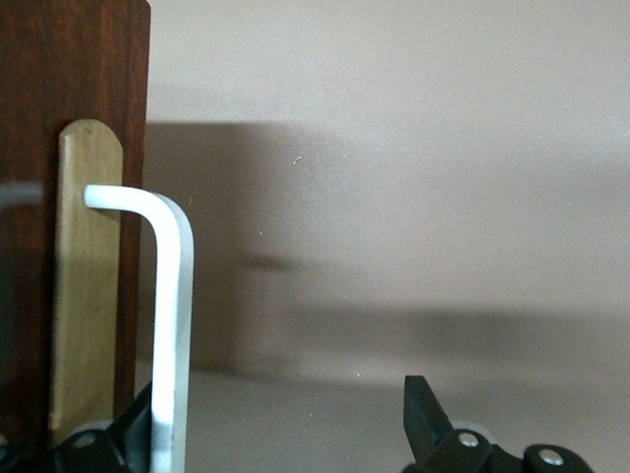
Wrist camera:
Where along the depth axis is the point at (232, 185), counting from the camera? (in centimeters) 26.4 cm
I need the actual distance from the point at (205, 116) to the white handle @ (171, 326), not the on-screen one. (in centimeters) 19.1 cm
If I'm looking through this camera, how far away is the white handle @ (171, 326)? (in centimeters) 11.4 cm
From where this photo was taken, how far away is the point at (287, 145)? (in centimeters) 25.8 cm
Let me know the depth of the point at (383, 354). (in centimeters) 25.6 cm
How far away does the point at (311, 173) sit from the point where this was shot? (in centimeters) 25.7 cm
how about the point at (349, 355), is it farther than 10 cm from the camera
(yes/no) yes
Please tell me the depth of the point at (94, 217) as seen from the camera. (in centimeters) 12.8 cm
